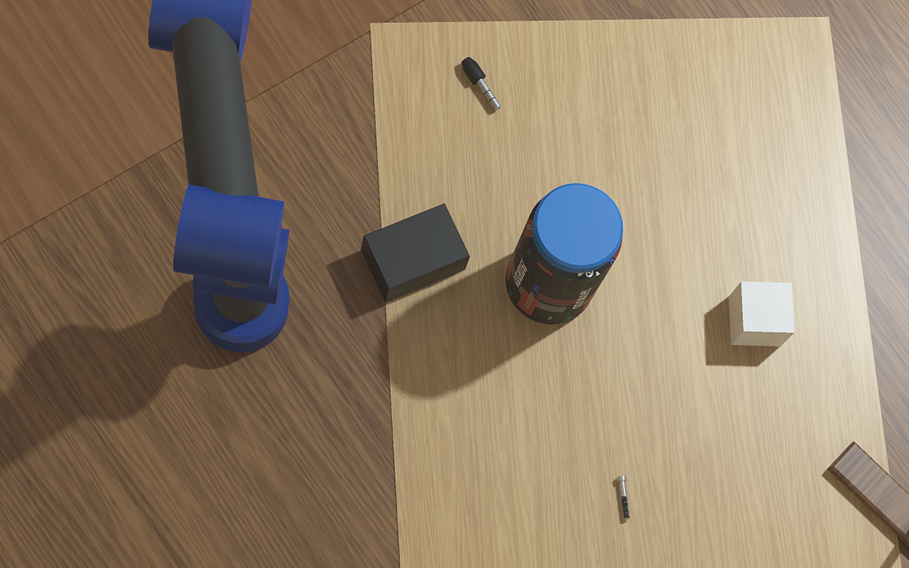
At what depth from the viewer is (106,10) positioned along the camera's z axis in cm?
257.2

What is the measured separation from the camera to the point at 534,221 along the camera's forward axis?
1.402 metres

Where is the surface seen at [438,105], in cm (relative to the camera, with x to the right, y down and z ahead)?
(-1.3, -14.8, 157.8)

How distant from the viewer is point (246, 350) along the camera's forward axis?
1.491 m

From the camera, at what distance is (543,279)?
1.432 metres

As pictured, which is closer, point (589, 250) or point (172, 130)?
point (589, 250)

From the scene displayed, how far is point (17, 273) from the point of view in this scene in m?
1.499

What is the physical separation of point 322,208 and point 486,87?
17.2cm

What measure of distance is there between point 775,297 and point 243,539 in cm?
46.0

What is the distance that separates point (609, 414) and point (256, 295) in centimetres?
31.6

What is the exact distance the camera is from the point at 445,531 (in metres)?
1.473

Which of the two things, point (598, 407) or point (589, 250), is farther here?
point (598, 407)

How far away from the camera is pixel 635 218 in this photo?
1567mm

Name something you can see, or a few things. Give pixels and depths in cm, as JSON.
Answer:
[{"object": "bolt", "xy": [623, 495], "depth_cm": 149.0}, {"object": "box", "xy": [415, 252], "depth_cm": 149.9}]

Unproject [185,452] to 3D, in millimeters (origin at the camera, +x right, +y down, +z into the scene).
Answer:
(-208, 130, 1471)

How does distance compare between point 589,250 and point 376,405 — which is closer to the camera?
point 589,250

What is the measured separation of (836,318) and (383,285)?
0.375 metres

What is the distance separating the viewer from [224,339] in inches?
57.79
